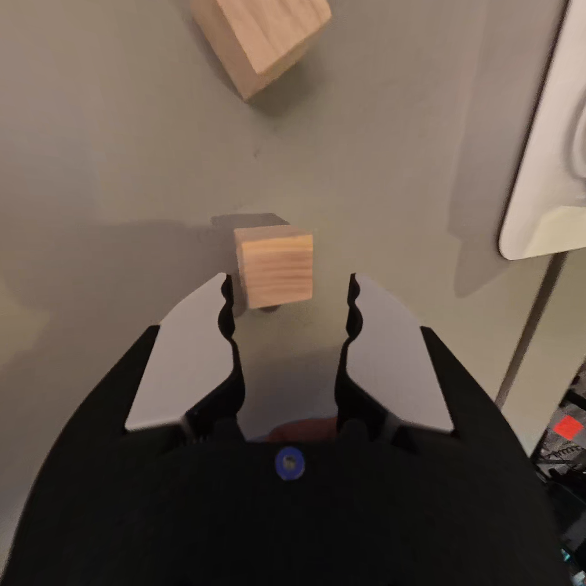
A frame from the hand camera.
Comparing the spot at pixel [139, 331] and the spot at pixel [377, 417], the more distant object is the spot at pixel [139, 331].
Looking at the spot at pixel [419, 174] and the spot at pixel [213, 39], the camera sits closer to the spot at pixel [213, 39].
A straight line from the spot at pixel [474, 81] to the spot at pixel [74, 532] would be 28 cm long.
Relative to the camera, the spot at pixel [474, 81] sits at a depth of 17 cm.
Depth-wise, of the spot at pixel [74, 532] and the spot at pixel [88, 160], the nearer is the spot at pixel [74, 532].
